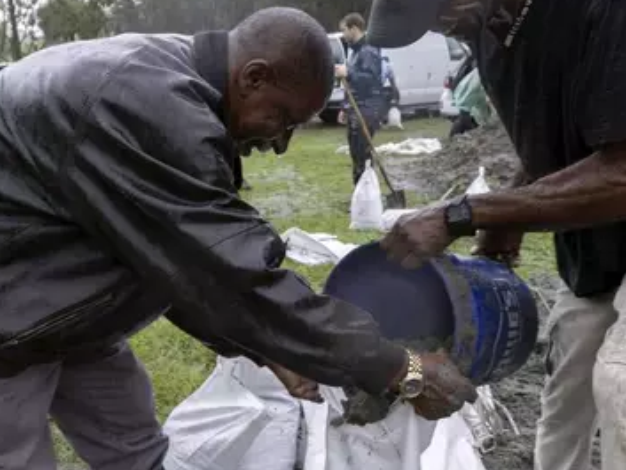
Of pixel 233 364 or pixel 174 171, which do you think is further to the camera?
pixel 233 364

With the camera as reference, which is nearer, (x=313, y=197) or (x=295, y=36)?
(x=295, y=36)

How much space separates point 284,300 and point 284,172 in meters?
8.33

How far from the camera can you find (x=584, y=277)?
1.92 metres

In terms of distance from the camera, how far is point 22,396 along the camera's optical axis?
5.62 ft

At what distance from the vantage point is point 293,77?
1.57 meters

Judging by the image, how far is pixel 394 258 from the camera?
71.6 inches

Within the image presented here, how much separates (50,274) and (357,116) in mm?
5619

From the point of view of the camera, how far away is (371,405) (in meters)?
1.75

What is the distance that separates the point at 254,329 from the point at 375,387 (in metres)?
0.31

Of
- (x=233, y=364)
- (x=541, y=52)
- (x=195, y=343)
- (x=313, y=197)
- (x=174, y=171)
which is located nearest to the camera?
(x=174, y=171)

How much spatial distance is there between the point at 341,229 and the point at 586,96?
184 inches

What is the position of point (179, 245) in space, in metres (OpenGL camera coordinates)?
(-0.24, -0.02, -1.41)

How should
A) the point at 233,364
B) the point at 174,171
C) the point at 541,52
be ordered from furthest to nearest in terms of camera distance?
the point at 233,364 > the point at 541,52 > the point at 174,171

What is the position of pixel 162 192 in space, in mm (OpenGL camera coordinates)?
(-271, 78, -1381)

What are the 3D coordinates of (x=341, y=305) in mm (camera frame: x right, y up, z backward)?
(62, -151, -1601)

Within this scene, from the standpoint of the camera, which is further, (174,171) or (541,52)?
(541,52)

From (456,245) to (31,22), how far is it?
35010mm

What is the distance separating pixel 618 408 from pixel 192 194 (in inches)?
37.6

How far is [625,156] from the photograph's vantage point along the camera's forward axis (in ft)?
4.83

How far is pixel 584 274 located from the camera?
6.26ft

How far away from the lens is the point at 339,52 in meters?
11.2

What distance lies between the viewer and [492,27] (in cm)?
178
